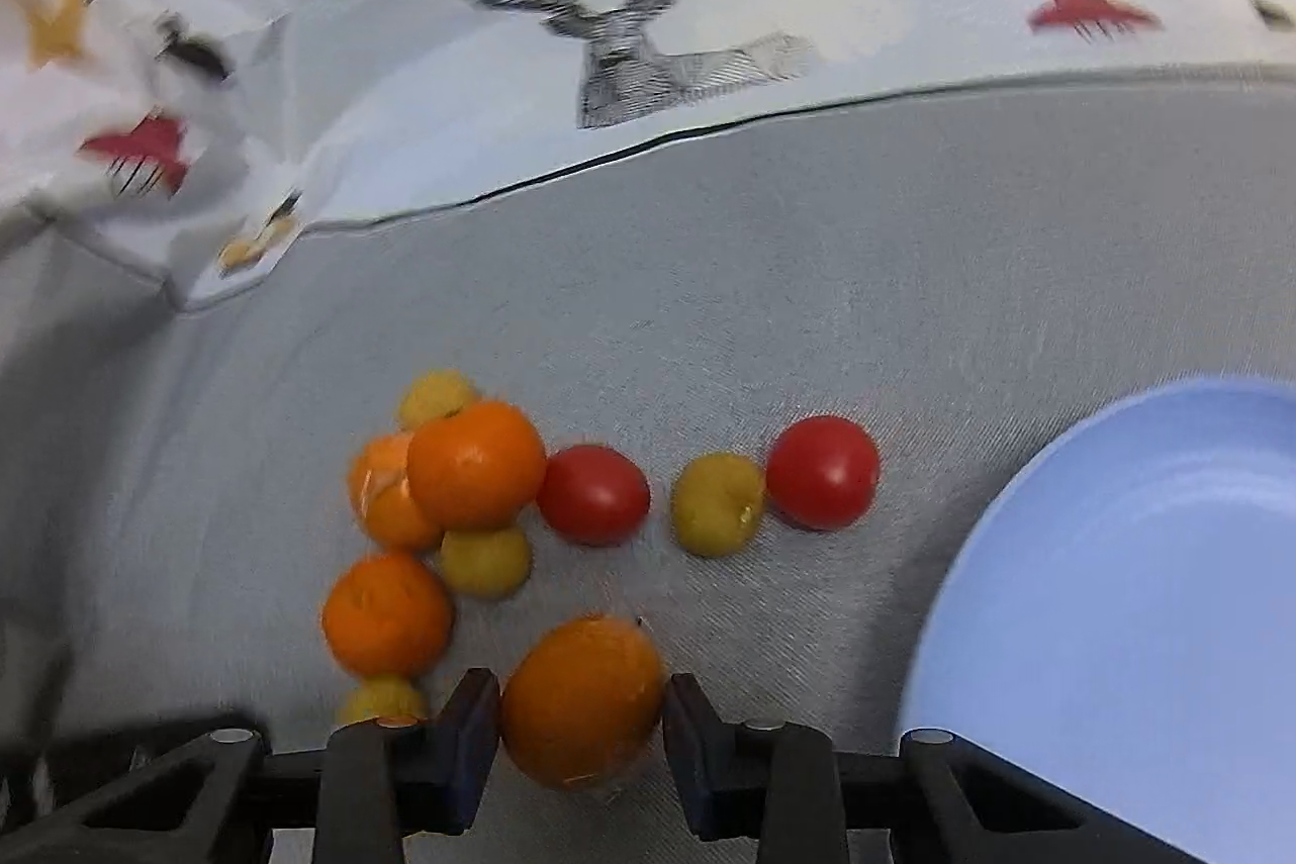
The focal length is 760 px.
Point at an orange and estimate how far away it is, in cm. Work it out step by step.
Position in the image: (580, 703)
Endpoints: (542, 782), (623, 620)
Size in pixels = √((623 - 542)² + (782 - 620)²) = 181 px
True size ≈ 3.5 cm
Distance from the camera = focal length × true size / size in pixels = 760 × 3.5 / 181 = 14.7 cm
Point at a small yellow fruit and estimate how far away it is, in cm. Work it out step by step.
Position in the image: (485, 567)
Endpoints: (438, 567), (531, 561)
Size in pixels = √((531 - 438)² + (567 - 561)²) = 93 px
True size ≈ 2.7 cm
Distance from the camera = focal length × true size / size in pixels = 760 × 2.7 / 93 = 22.1 cm
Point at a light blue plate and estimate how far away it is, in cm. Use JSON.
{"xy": [1165, 621], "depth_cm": 14.6}
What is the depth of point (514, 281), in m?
0.295
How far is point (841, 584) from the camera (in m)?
0.195
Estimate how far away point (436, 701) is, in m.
0.218
